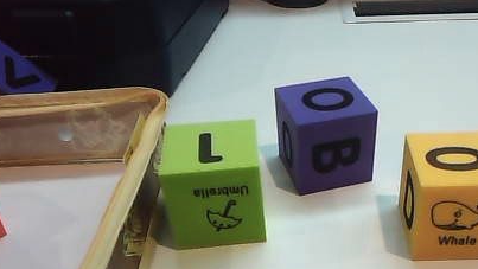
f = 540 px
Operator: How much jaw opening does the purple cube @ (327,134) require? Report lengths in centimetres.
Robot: approximately 6.5 cm
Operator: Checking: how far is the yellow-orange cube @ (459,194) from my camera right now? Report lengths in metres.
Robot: approximately 0.261 m
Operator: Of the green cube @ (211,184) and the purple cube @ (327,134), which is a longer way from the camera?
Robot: the purple cube
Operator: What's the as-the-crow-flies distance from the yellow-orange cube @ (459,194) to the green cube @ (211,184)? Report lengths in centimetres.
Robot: approximately 12.4 cm
